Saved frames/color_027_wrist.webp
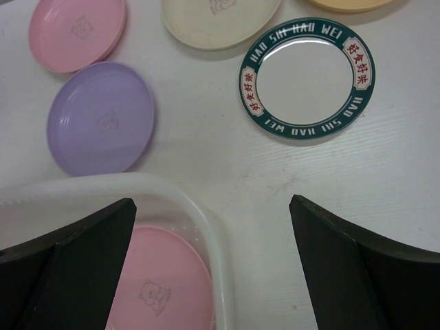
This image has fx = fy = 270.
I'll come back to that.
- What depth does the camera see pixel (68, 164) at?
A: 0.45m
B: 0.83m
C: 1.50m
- A
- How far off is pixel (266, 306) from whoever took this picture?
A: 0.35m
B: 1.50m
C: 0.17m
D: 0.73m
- A
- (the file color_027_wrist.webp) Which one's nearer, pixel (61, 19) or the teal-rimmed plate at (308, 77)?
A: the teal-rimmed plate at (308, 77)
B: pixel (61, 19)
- A
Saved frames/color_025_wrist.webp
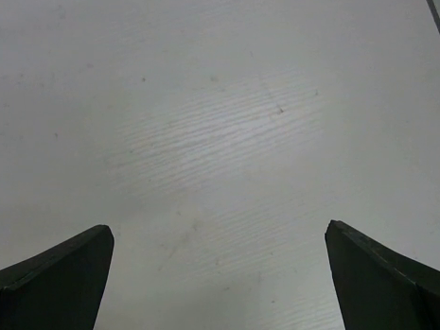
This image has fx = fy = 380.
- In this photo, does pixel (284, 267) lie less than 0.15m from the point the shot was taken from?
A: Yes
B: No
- B
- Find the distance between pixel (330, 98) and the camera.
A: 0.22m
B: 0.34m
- B
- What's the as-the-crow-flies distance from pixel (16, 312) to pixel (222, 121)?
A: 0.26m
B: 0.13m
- A
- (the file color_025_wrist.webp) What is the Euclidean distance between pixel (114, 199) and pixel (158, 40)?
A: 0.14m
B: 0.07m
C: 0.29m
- A
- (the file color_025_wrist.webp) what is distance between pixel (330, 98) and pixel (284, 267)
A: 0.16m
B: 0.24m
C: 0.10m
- A
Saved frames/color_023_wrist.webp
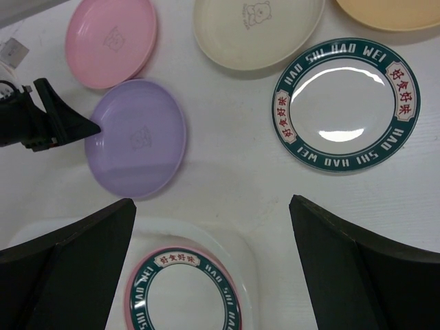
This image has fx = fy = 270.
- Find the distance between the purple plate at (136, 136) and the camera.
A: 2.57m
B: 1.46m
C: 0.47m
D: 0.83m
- C
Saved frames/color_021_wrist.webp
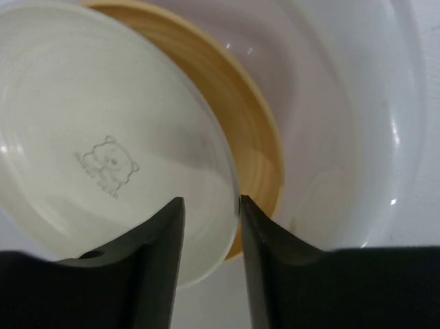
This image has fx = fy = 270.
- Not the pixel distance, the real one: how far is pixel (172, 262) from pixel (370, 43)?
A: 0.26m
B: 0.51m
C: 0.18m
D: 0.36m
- C
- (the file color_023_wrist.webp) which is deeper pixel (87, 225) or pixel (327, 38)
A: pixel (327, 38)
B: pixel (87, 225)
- A
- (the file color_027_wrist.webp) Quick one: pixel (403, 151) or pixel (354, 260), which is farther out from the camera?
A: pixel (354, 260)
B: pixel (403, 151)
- B
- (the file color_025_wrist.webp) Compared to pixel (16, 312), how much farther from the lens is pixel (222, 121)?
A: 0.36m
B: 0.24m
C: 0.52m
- B
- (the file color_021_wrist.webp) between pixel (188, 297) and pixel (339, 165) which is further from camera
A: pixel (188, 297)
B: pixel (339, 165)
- A
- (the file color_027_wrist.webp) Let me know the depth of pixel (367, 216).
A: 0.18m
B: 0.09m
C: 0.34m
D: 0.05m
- C
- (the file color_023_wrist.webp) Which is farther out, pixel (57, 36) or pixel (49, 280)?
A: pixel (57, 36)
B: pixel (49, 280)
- A
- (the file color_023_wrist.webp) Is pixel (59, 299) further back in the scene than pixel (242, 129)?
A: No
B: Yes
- A
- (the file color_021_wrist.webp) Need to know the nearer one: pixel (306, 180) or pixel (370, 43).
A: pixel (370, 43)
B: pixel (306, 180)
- A
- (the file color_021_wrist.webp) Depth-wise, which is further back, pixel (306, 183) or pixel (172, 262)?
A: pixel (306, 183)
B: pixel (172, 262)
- A
